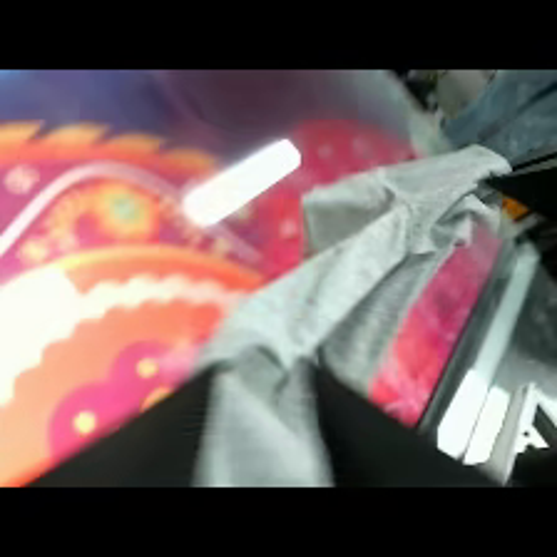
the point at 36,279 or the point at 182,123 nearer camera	the point at 36,279
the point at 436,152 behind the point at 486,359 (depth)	219 millimetres
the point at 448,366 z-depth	845 millimetres
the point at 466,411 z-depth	794 millimetres
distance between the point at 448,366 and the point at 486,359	77 millimetres
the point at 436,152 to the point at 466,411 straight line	519 millimetres
